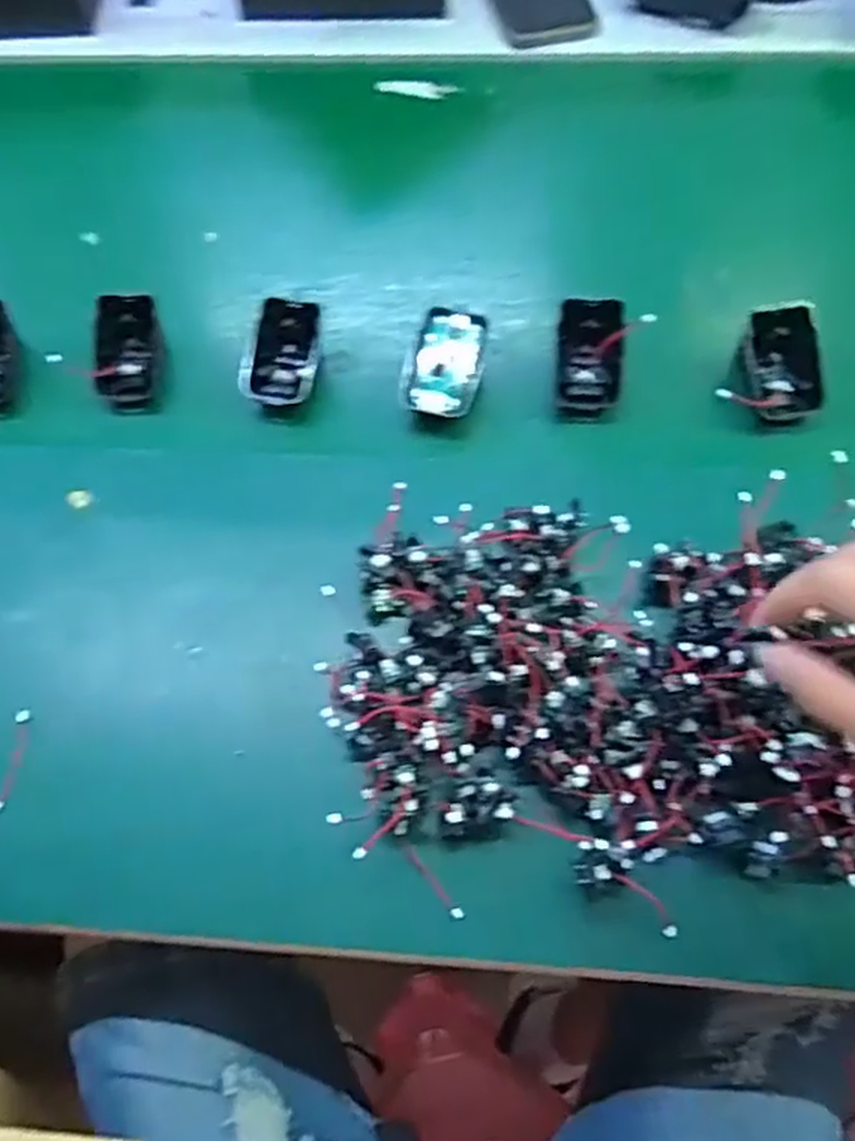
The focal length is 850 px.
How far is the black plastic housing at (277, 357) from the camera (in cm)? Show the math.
Opposite edges: (294, 299), (273, 416)
True size: about 7.8 cm
Apparent size = sqrt((294 - 273)^2 + (416 - 299)^2) = 119 px
Distance = focal length * true size / apparent size = 850 * 7.8 / 119 = 55.7 cm
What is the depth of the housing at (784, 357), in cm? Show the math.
Opposite edges: (775, 307), (793, 425)
True size: about 7.5 cm
Apparent size = sqrt((793 - 775)^2 + (425 - 307)^2) = 119 px
Distance = focal length * true size / apparent size = 850 * 7.5 / 119 = 53.6 cm
